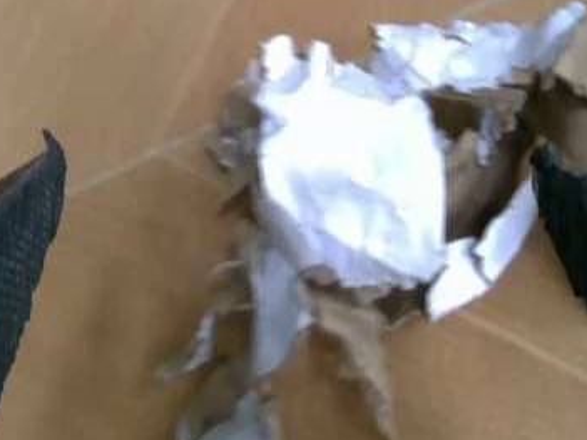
Q1. What's the spatial distance between the surface at x=174, y=69 and the surface at x=101, y=211?
1) 38 millimeters
2) 66 millimeters
3) 117 millimeters
A1. 2

Q2. How far is the surface at x=119, y=99 from me, looking through this camera?
1) 265 millimeters
2) 479 millimeters
A2. 1

Q3. What's the depth to the surface at x=435, y=325?
1) 118 millimeters
2) 222 millimeters
A3. 2

Q4. closer one? the surface at x=435, y=422 / the surface at x=101, y=211
1) the surface at x=435, y=422
2) the surface at x=101, y=211
A4. 1

